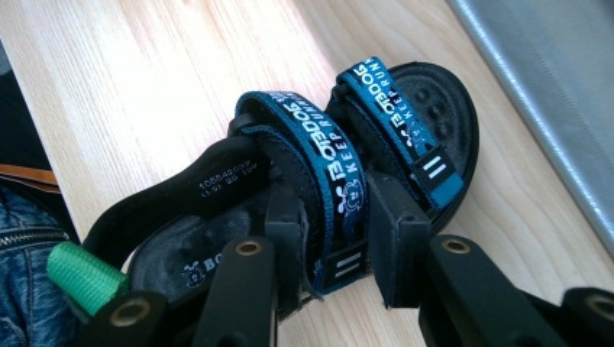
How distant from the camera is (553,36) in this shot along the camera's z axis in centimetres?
19.3

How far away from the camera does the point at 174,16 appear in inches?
8.27

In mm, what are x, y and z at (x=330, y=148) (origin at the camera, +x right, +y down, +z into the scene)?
(7, -7, 88)

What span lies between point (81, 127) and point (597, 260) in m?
0.323

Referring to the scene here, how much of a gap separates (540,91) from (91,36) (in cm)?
29.1

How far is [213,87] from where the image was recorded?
0.202 metres

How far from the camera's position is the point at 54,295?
0.229m

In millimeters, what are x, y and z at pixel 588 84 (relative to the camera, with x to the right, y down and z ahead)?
(170, -53, 188)

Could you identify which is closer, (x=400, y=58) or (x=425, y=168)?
(x=425, y=168)

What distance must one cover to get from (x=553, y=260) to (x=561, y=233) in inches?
0.65

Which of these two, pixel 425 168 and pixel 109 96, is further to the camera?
pixel 109 96

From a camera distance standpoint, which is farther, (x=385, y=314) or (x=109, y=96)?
(x=109, y=96)

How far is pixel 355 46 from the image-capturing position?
20.1 centimetres

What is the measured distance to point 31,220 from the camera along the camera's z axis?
9.64 inches

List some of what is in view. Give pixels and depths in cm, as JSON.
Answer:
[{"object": "black sandal", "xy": [290, 203], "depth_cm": 8.2}]

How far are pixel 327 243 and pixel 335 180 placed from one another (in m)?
0.017

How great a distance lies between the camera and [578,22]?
0.193m

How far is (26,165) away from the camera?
0.872 ft
